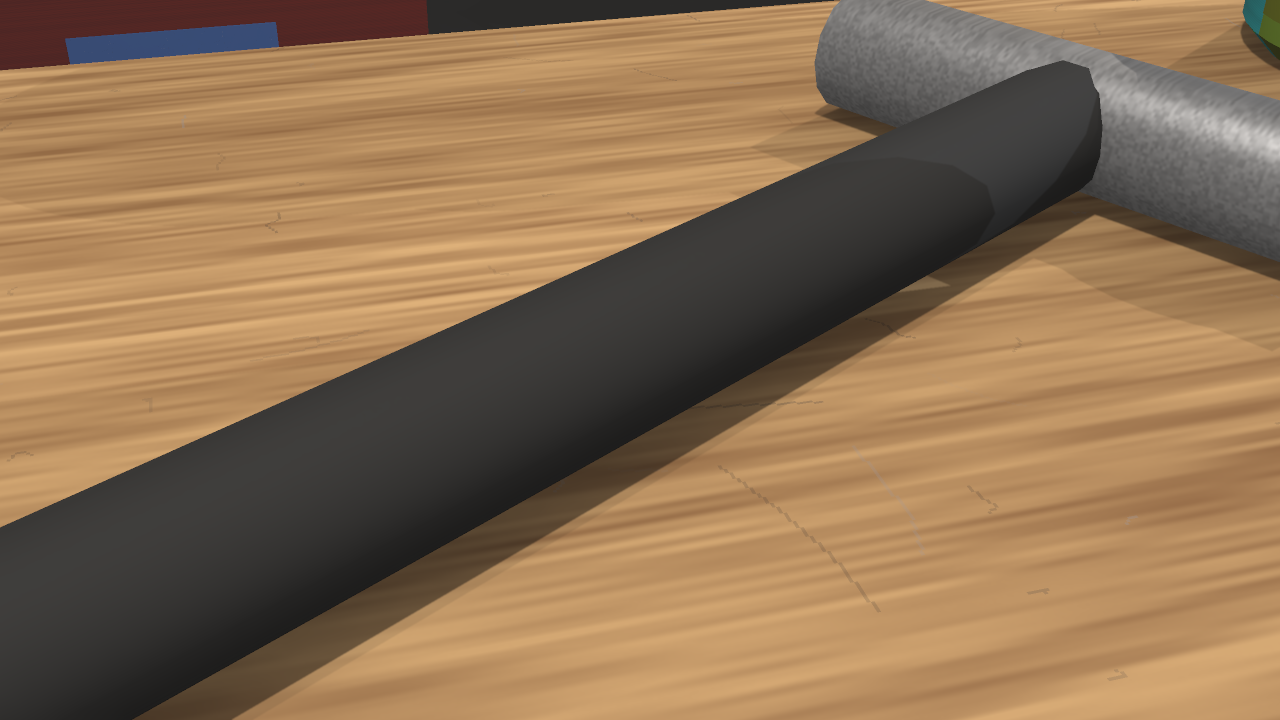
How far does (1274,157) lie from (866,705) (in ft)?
0.45

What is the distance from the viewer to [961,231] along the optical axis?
9.44 inches

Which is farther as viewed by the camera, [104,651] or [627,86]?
[627,86]

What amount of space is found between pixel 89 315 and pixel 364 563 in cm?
9.7

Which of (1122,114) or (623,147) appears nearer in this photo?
(1122,114)

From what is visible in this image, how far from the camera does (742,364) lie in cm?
21.0

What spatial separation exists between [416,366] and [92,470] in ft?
0.18

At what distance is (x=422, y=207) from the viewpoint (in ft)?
0.90

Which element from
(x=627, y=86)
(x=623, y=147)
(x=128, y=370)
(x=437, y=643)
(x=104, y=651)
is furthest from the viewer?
(x=627, y=86)

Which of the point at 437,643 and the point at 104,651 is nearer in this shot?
the point at 104,651

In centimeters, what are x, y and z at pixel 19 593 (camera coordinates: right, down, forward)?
(-6.2, 2.3, 14.5)

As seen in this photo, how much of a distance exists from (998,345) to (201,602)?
13.5cm

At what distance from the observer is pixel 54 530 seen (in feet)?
0.50

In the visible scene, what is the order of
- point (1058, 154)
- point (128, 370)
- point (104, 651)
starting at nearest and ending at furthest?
point (104, 651) → point (128, 370) → point (1058, 154)

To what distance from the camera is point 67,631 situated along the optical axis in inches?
5.72

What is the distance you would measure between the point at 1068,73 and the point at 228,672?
0.18 m

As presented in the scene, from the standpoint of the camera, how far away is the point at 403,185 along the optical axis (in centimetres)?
28.3

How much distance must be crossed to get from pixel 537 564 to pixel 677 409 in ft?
0.10

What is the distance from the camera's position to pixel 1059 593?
0.601 feet

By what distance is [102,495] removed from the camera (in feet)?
0.51

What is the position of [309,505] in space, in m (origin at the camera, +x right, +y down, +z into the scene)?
(-0.037, 0.016, 0.163)

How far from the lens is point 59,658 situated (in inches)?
5.68

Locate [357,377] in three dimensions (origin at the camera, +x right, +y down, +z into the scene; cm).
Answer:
(-3.4, 0.2, 17.7)
